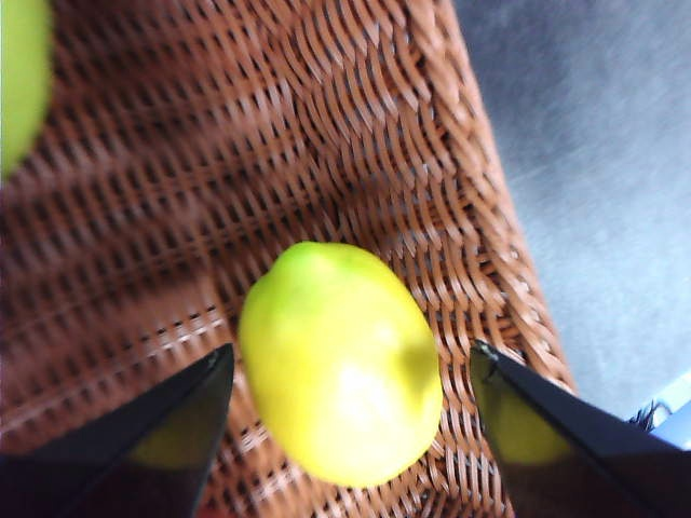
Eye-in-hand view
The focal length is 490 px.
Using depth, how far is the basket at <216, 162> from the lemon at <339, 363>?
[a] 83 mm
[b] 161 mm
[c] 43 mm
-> [a] 83 mm
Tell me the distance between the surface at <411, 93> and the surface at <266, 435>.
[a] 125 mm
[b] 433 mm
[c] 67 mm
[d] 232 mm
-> [a] 125 mm
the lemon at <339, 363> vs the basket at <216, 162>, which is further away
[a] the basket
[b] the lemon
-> [a] the basket
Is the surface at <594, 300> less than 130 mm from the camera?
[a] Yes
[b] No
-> [b] No
